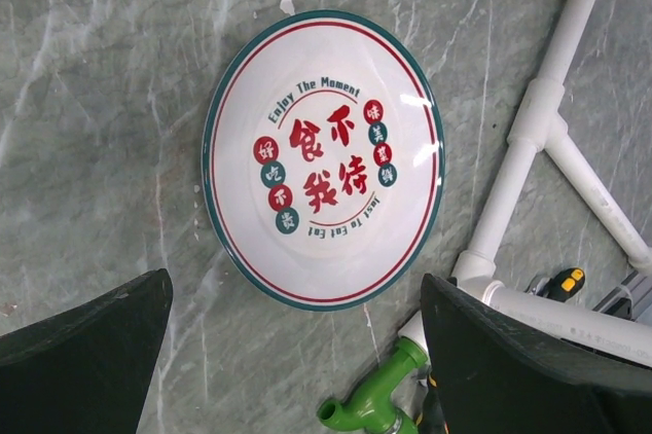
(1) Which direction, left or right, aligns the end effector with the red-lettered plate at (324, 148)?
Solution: right
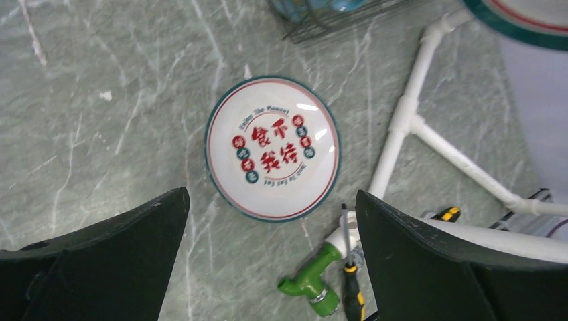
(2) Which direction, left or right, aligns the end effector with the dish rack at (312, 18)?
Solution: right
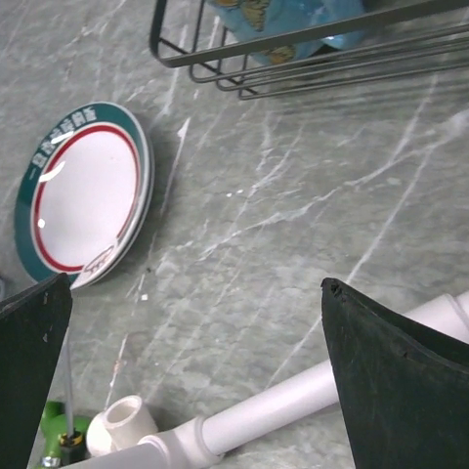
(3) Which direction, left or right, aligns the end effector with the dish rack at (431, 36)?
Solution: right
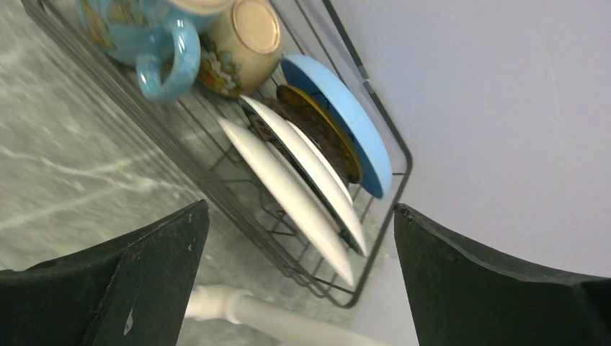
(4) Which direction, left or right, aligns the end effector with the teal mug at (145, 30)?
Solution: left
